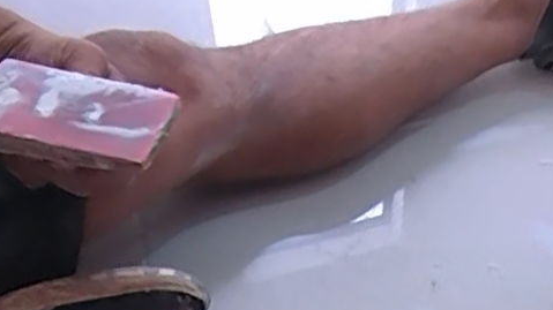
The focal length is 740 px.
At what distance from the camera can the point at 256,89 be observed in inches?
24.41

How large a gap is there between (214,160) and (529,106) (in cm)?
33.1

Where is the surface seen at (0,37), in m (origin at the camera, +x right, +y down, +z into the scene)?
(-0.191, -0.082, 0.518)

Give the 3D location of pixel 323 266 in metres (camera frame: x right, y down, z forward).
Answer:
(0.039, 0.093, 0.620)

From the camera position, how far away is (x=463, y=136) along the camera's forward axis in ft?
2.367

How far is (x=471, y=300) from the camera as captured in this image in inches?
22.93

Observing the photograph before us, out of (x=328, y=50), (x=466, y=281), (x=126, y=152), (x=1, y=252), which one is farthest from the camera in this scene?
(x=328, y=50)

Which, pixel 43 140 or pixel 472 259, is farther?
pixel 472 259

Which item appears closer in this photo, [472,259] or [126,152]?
[126,152]

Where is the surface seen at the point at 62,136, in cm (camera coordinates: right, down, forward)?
(-12.2, -1.1, 42.7)

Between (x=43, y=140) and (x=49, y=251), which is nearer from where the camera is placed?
(x=43, y=140)

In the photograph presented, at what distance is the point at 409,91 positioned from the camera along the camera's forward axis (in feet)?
2.136

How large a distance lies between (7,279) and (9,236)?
30 mm

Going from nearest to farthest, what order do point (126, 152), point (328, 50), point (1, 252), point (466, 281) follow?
point (126, 152), point (1, 252), point (466, 281), point (328, 50)

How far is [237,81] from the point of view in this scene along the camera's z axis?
2.025 feet

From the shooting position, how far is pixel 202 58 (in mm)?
626

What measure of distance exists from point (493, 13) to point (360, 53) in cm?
16.0

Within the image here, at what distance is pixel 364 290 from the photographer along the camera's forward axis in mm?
603

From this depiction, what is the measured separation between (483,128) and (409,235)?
0.514ft

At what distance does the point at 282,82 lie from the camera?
0.629m

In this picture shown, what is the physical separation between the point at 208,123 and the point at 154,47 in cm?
7.7

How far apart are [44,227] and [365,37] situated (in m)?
0.323

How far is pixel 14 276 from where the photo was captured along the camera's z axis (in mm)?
522
